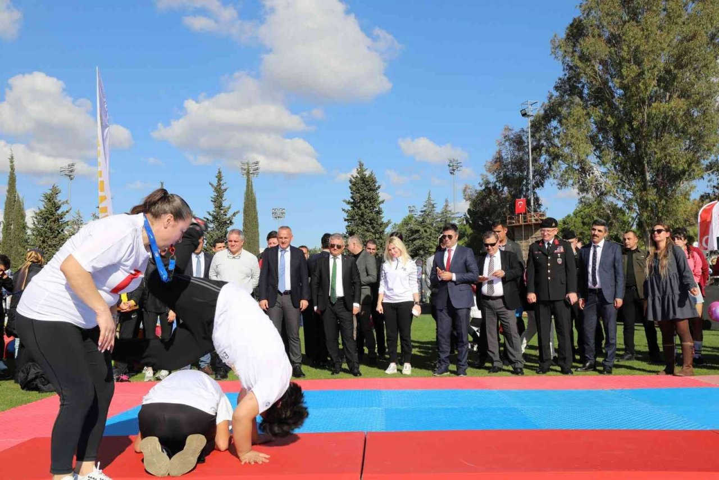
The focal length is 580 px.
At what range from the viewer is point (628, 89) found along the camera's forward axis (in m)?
27.0

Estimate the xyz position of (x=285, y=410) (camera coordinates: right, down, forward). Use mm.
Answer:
(-498, 1149, 3914)

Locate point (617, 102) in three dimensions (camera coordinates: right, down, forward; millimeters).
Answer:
(12549, -6719, 28297)

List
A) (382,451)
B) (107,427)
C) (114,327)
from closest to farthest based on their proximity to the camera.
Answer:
(114,327) → (382,451) → (107,427)

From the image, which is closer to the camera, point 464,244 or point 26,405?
point 26,405

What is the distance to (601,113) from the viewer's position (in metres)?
28.3

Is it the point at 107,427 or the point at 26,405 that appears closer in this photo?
the point at 107,427

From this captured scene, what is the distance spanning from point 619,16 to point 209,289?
2980 cm

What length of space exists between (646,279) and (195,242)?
240 inches

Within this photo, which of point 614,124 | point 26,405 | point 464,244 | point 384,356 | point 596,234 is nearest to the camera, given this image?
point 26,405

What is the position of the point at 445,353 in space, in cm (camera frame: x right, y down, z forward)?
(119, 157, 804)

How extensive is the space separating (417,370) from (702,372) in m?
3.88

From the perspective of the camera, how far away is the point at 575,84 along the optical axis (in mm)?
30609

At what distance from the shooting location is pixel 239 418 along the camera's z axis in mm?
3656

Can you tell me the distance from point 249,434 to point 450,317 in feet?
15.9

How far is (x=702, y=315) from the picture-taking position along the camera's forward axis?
13000 mm

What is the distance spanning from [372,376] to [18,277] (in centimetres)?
512

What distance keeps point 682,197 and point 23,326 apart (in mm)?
28960

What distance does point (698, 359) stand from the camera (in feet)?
29.0

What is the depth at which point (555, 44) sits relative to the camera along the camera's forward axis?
3042cm

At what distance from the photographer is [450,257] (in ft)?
26.9

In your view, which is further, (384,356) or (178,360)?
(384,356)

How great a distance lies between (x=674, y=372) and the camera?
7.59 meters
